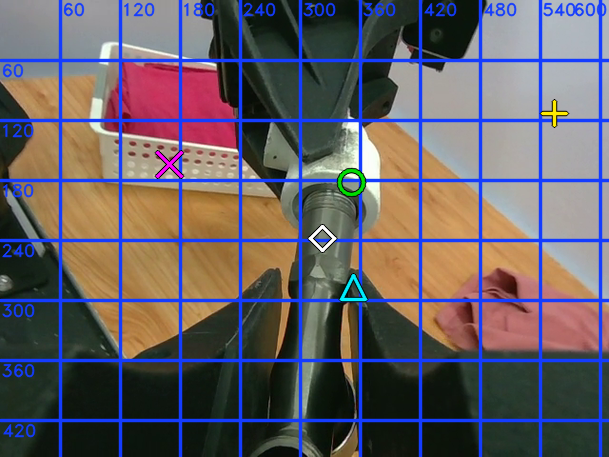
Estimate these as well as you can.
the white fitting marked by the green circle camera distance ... 143 millimetres.
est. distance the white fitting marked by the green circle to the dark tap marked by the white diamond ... 24 millimetres.
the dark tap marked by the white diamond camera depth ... 134 millimetres.
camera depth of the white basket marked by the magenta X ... 506 millimetres.
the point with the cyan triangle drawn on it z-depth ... 121 millimetres.
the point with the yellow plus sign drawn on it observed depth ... 692 millimetres.
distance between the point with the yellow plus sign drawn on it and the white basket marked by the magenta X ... 645 millimetres.
